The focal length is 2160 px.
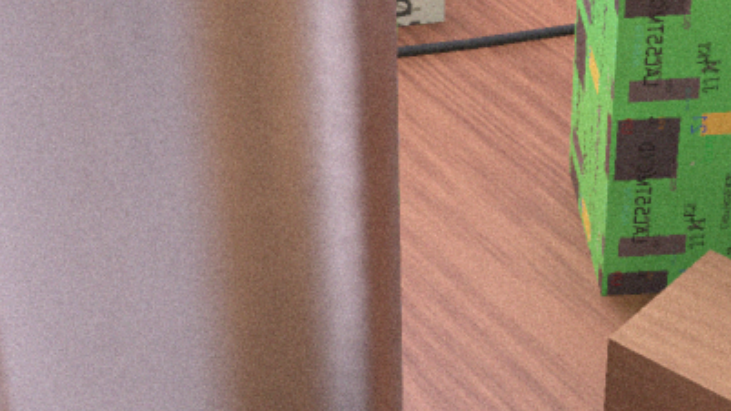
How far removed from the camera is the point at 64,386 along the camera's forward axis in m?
0.291

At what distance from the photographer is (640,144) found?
2.234 feet

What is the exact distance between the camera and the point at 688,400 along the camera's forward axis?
2.015 ft

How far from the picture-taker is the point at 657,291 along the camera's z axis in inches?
28.28

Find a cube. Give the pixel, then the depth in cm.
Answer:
[730,397], 60.4 cm

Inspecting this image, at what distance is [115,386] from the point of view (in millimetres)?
287

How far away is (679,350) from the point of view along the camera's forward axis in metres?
0.619

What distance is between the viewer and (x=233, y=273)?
0.276m
